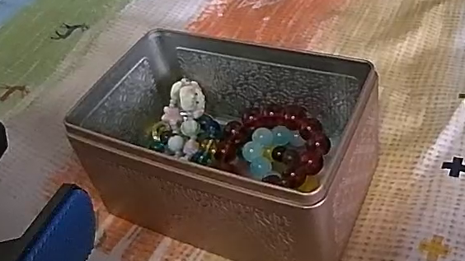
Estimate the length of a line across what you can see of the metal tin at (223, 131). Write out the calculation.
Real span ≈ 11.4 cm
Edges: (189, 243), (251, 44)
Apparent span = √((251 - 189)² + (243 - 44)²) = 208 px
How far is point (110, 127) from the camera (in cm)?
26.9
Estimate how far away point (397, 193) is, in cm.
26.6
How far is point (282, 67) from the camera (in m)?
0.278
